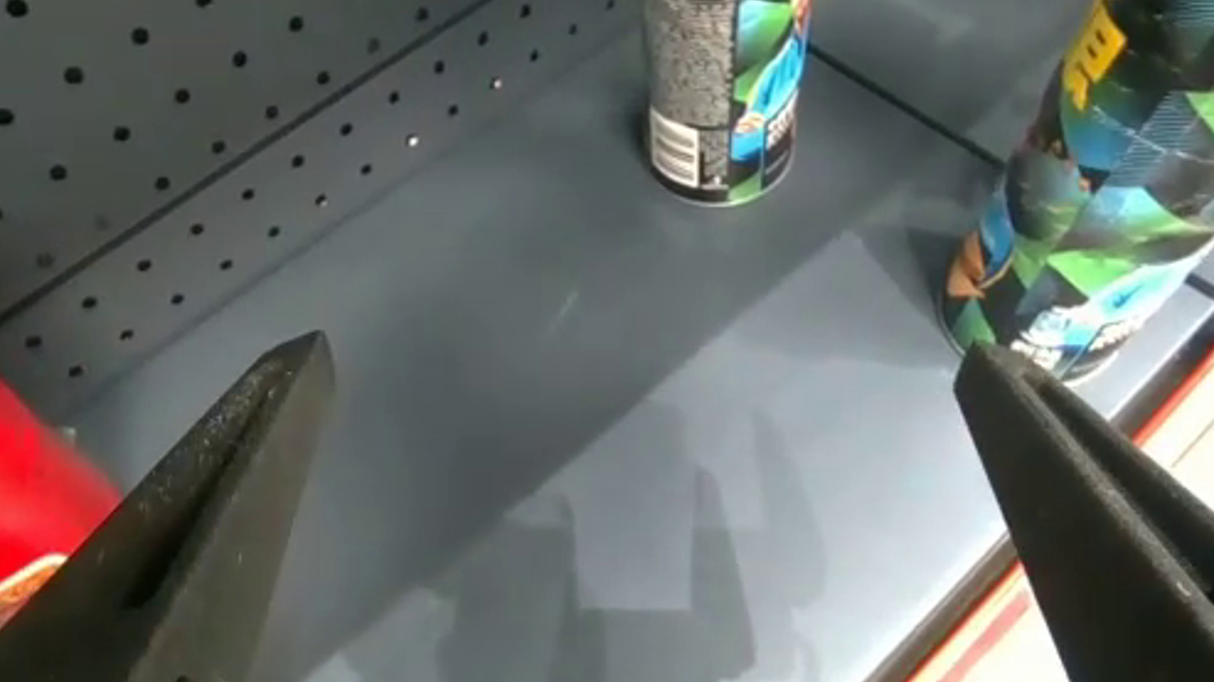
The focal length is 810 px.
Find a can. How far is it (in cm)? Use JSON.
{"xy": [725, 6], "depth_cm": 26.2}
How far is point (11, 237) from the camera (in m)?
0.26
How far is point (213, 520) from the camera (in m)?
0.09
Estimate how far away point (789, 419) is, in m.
0.29
